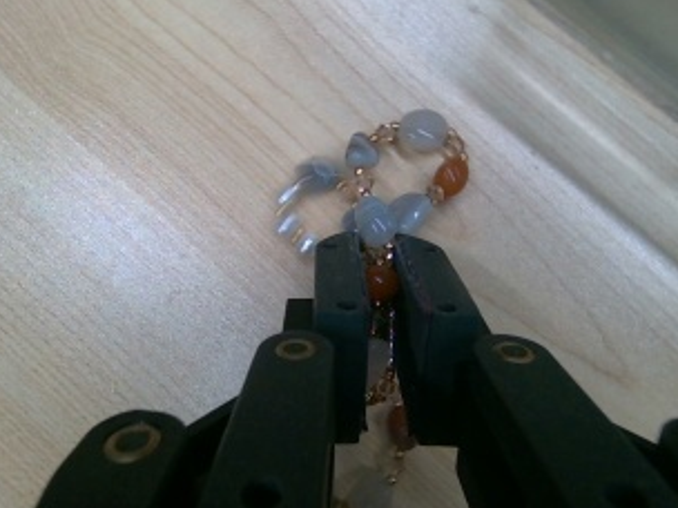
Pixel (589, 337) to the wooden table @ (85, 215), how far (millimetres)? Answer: Looks like 123 mm.
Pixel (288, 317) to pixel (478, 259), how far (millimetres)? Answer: Looks like 49 mm.
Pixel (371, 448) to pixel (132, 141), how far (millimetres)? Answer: Looks like 94 mm.
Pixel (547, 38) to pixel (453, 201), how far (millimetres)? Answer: Looks like 44 mm.
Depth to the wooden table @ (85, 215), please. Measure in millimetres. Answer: Around 118 mm.
